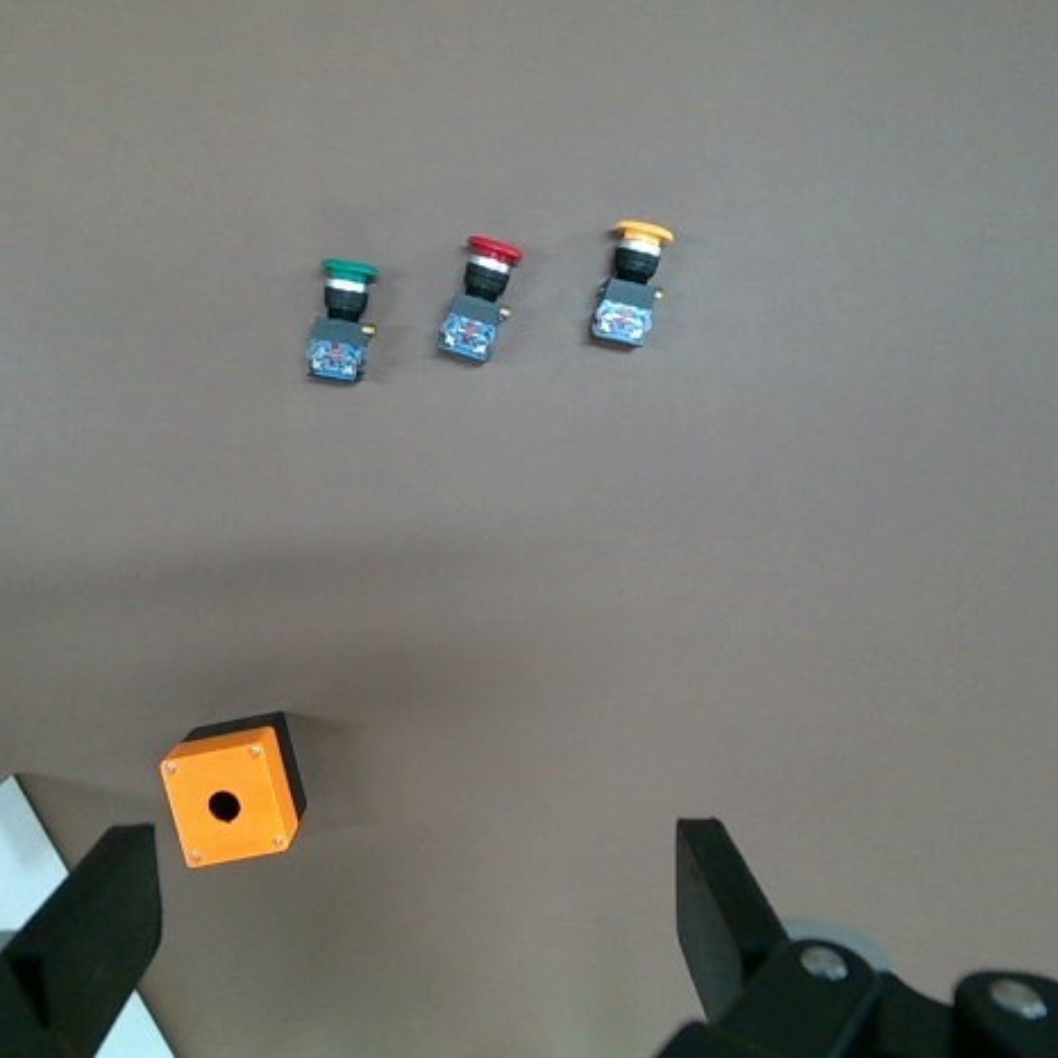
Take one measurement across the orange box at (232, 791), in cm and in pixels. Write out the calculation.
Real size ≈ 8.8 cm
Endpoints: (171, 806), (299, 775)
Apparent size = √((299 - 171)² + (806 - 775)²) = 132 px
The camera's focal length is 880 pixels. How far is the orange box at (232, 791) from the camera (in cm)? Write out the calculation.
Depth = focal length × real size / apparent size = 880 × 8.8 / 132 = 58.7 cm
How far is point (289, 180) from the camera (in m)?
0.595
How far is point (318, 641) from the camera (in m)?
0.638
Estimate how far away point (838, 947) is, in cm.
10.5
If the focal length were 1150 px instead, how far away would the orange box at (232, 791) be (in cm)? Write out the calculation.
Depth = focal length × real size / apparent size = 1150 × 8.8 / 132 = 76.7 cm
